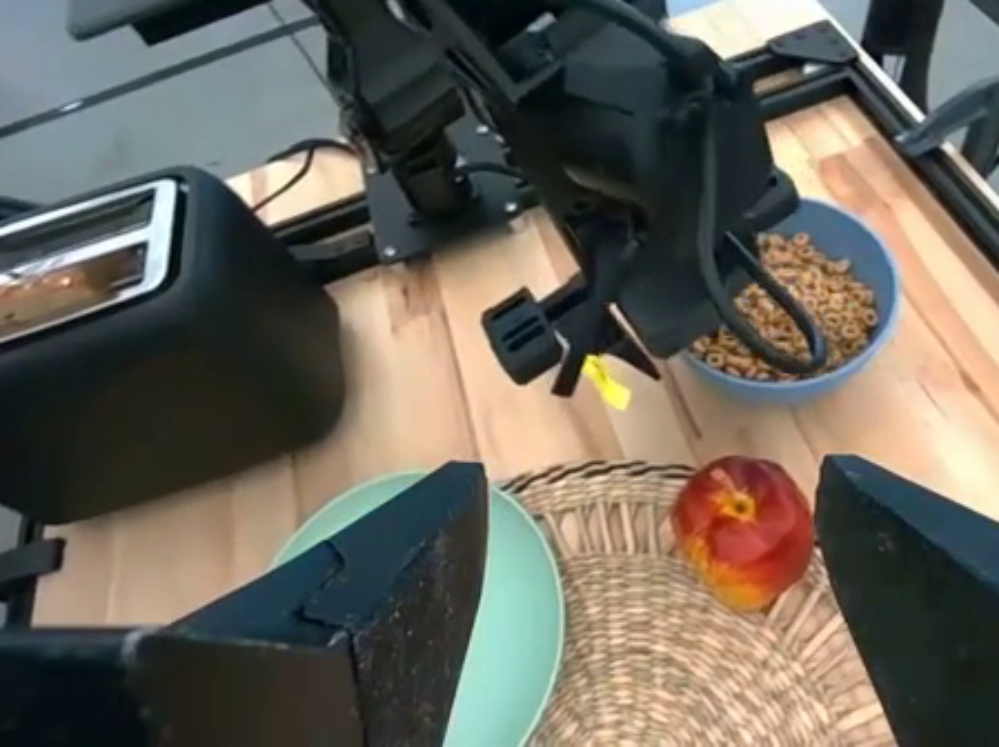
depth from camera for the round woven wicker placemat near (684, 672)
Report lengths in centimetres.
40 cm
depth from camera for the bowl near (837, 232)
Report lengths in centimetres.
48 cm
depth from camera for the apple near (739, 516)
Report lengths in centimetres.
36 cm
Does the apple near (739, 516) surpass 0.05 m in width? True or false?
True
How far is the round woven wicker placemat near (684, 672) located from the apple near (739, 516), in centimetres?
11 cm
